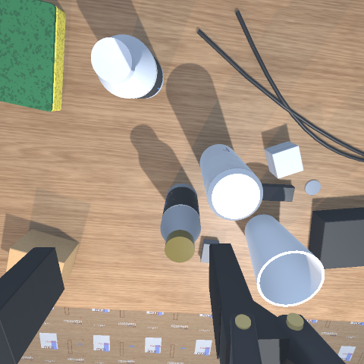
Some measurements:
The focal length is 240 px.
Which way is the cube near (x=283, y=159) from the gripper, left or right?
Right
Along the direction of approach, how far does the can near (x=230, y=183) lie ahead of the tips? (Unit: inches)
4.4 inches
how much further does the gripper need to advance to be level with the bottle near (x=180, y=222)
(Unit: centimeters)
13.5 centimeters
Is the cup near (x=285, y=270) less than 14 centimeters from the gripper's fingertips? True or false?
False
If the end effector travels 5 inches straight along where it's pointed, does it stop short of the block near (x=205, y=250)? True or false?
True
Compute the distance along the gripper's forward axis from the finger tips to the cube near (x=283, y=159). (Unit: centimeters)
21.1 centimeters
